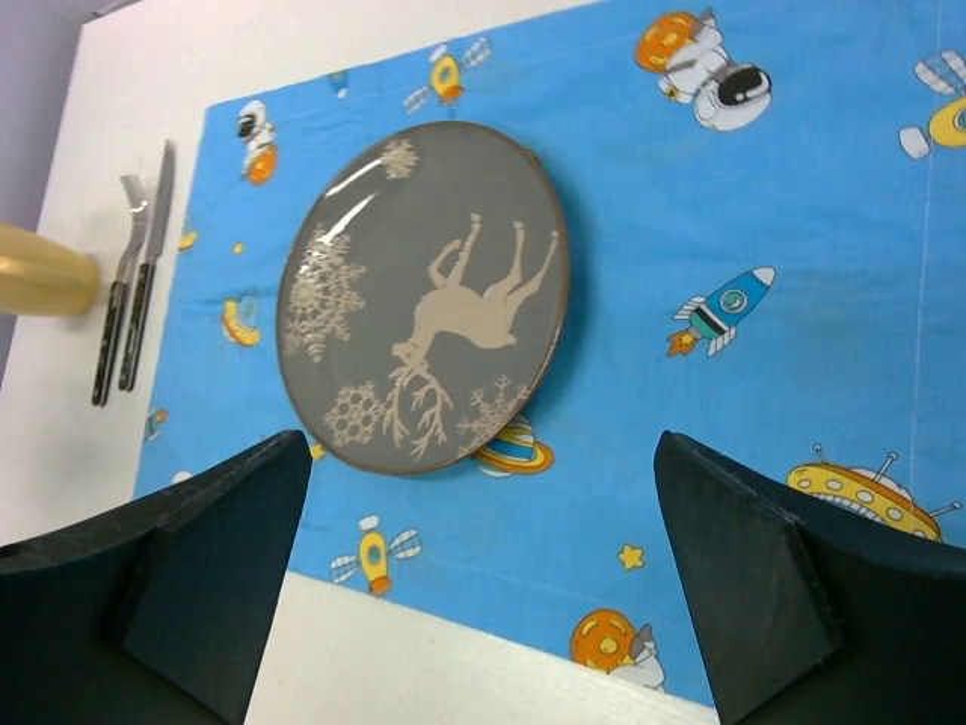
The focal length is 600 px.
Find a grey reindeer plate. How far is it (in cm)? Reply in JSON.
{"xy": [424, 295], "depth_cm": 36.0}
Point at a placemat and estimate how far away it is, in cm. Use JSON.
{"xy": [752, 159], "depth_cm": 28.3}
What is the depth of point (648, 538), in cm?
27.8
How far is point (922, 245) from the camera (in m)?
0.242
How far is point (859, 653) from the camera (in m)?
0.067
